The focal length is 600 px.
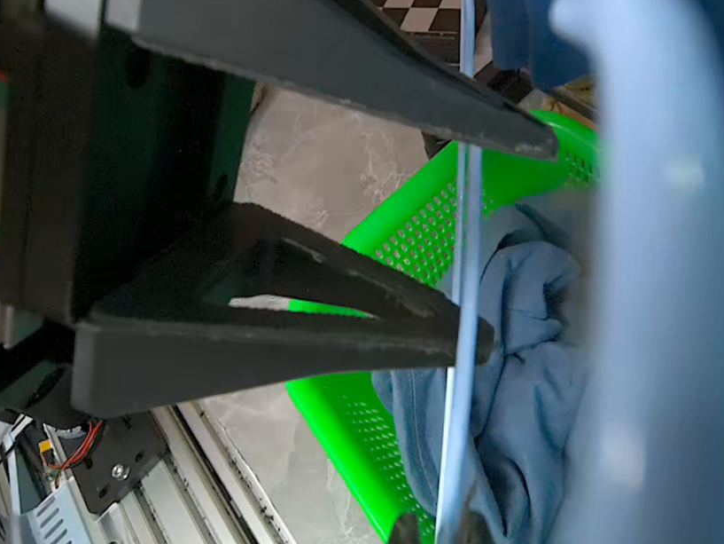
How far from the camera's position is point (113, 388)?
12.1 cm

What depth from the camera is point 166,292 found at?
0.411 feet

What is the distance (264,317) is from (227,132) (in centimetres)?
5.0

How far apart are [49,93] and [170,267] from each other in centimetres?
4.4

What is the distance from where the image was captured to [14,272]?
0.113 meters

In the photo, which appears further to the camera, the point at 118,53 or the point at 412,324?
the point at 412,324

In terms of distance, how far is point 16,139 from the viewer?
103mm

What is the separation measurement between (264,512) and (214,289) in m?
0.397

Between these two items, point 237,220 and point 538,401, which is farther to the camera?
point 538,401

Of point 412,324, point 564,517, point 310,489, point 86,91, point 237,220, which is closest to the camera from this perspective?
point 86,91

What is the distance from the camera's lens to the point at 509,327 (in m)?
0.371

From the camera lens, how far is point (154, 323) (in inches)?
4.60

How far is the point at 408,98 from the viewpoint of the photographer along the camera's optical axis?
102 mm

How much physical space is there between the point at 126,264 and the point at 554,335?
0.963 ft

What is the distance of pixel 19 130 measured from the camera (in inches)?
4.03

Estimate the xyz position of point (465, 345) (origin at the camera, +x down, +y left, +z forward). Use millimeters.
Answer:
(14, -23, 127)

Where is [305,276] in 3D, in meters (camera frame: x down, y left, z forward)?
(0.000, 0.013, 0.156)
